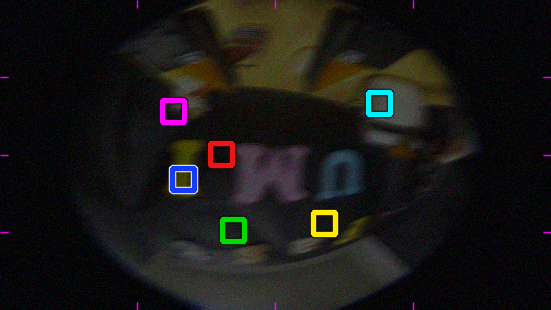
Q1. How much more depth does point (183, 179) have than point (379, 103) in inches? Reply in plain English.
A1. The distance from the camera to point (183, 179) exceeds that to point (379, 103) by 8.6 in.

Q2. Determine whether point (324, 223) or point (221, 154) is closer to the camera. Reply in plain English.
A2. In this photo, of point (324, 223) and point (221, 154), the one closer to the camera is point (221, 154).

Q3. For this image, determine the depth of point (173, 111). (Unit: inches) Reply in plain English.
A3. The camera is separated from point (173, 111) by 20.8 in.

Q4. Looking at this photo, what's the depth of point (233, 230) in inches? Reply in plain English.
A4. Looking through the camera, point (233, 230) is about 24.5 in away.

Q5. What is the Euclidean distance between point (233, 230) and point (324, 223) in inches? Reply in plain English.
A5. Point (233, 230) and point (324, 223) are 22.4 in apart.

